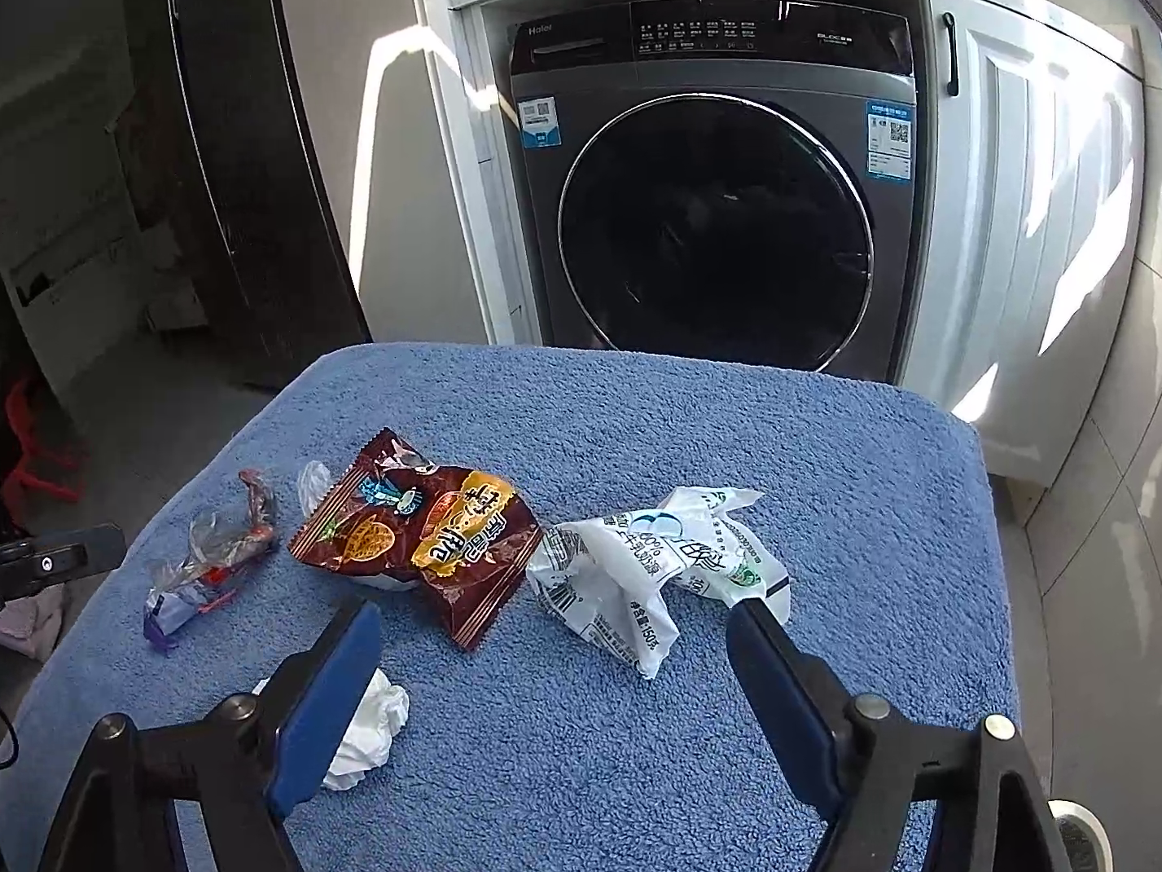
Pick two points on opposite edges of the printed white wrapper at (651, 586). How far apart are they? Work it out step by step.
Real size ≈ 9.5 cm
Endpoints: (559, 616), (765, 549)
Size in pixels = sqrt((765 - 559)^2 + (616 - 549)^2) = 217 px
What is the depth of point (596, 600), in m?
0.208
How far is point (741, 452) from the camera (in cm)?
28.5
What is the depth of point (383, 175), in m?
0.724
